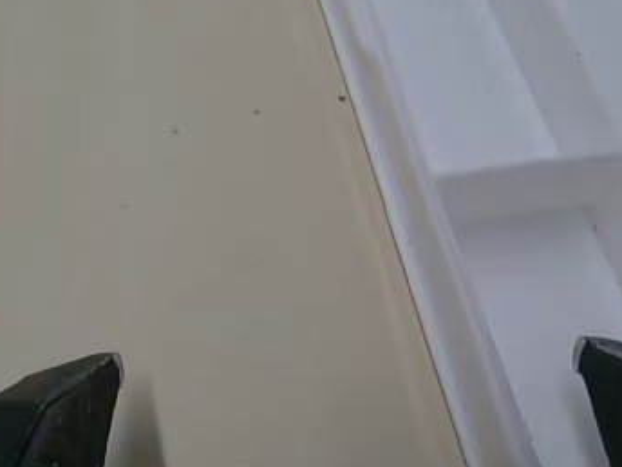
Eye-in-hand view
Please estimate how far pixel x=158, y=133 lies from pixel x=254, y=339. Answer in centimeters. 4.8
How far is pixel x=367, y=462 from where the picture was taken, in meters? 0.112
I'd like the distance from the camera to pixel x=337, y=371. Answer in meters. 0.119
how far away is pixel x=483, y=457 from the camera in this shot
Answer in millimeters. 112
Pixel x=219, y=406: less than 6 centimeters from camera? No.
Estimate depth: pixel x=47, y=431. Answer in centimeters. 7.2
